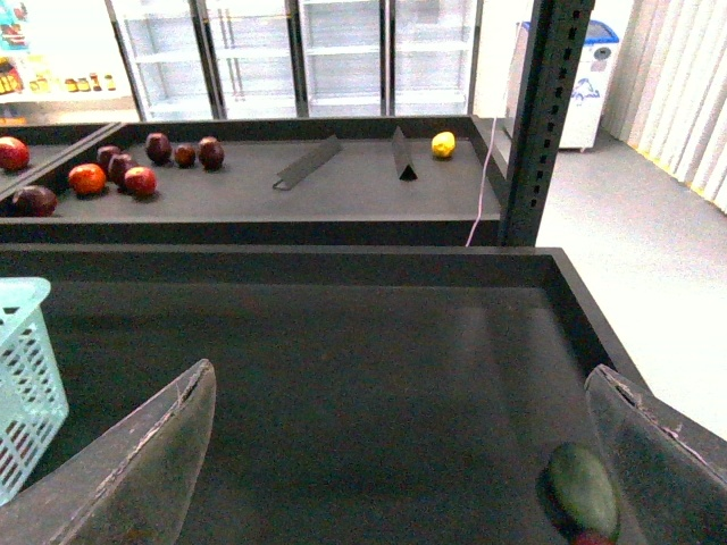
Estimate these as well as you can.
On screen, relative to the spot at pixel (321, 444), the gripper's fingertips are higher.
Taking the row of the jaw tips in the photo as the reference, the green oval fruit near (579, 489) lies below it.
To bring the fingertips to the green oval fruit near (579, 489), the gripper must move 20.2 cm right, 32.9 cm down and 20.0 cm forward.
